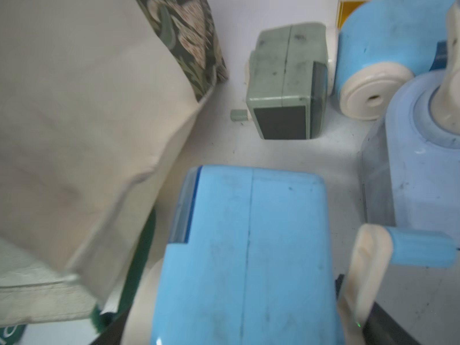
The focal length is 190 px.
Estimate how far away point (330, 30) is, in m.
0.148
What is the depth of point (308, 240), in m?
0.066
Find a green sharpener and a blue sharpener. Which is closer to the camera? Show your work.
Green sharpener: pixel (285, 83), depth ≈ 14.2 cm
Blue sharpener: pixel (245, 254), depth ≈ 6.3 cm
Comparison: 6.3 < 14.2
Answer: blue sharpener
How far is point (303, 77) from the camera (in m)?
0.140
